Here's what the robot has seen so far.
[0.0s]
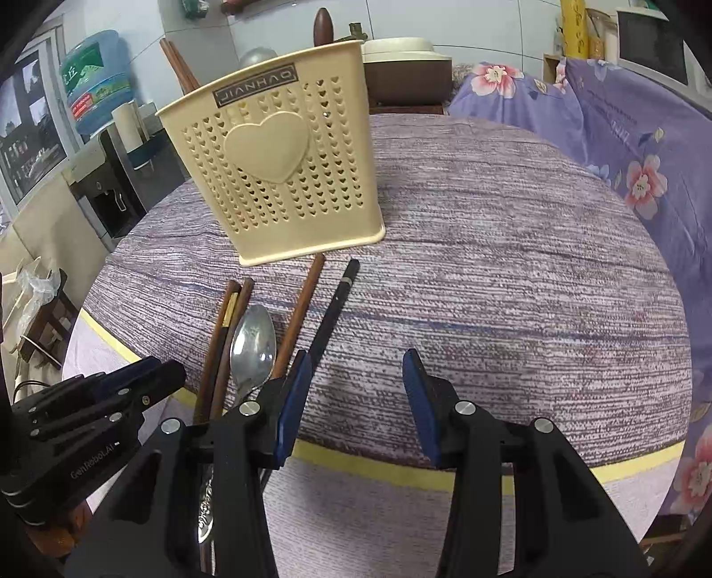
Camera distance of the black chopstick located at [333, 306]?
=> Looks like 18.1 cm.
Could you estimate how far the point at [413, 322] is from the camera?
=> Somewhere near 16.7 cm.
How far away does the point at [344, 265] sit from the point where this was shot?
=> Maybe 21.1 cm.
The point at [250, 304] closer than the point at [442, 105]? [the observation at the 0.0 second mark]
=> Yes.
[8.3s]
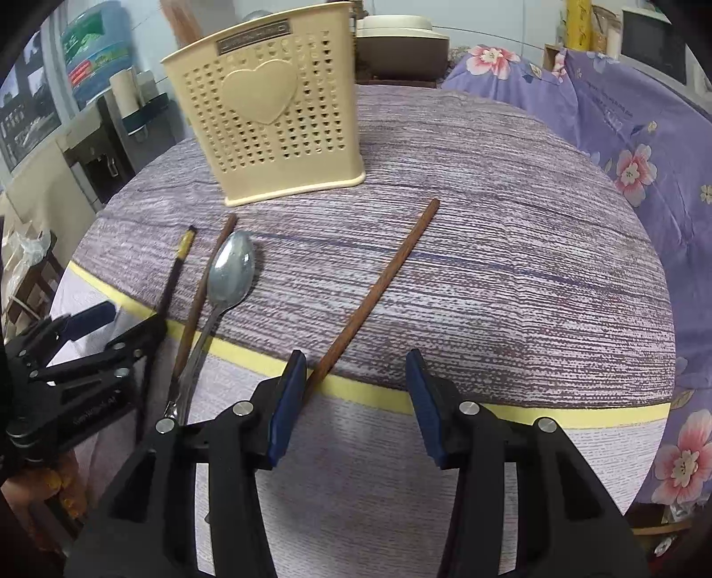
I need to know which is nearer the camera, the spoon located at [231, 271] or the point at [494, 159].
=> The spoon located at [231, 271] is closer.
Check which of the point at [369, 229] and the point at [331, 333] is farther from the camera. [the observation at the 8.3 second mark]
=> Looks like the point at [369, 229].
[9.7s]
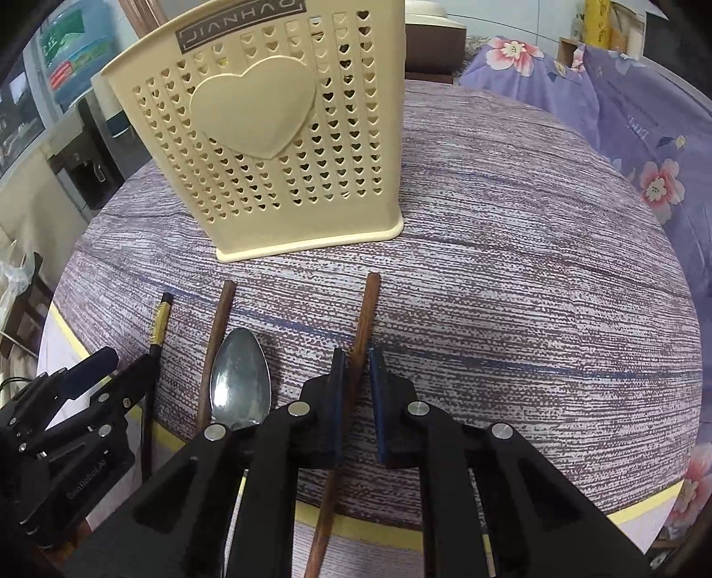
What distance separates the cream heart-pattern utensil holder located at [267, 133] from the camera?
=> That's 10.5 cm.
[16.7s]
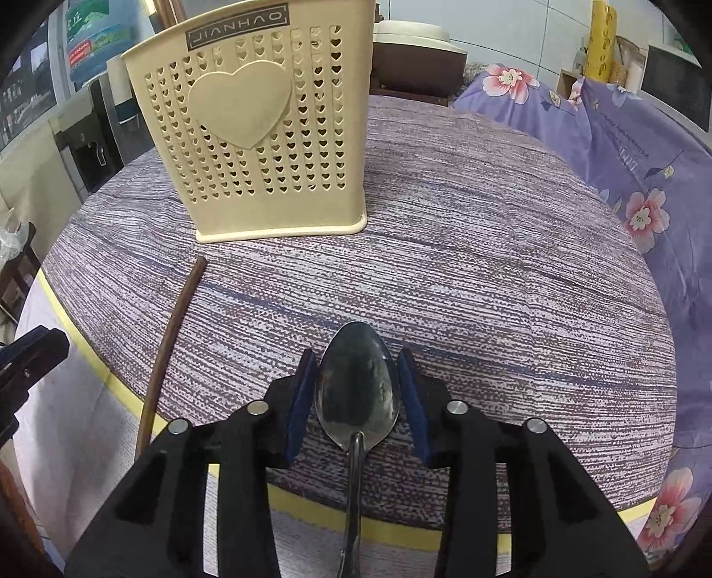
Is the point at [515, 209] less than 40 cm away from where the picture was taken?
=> Yes.
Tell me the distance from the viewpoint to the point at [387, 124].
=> Approximately 32.7 cm.
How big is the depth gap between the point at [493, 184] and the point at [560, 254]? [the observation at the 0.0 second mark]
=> Around 7.9 cm deeper.
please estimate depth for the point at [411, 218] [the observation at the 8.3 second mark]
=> Around 19.0 cm.
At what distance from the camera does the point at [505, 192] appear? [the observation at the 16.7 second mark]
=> Roughly 22.5 cm from the viewpoint.
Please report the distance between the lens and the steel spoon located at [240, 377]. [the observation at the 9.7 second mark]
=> Roughly 11.3 cm from the viewpoint.
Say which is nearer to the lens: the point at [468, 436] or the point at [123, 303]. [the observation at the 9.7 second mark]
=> The point at [468, 436] is closer.
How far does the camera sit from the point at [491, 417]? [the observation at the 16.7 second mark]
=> Maybe 10.8 cm.
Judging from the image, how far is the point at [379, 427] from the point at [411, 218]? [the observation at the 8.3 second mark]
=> Approximately 14.0 cm.
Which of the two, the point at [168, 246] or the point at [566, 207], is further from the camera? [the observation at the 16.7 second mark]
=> The more distant is the point at [566, 207].
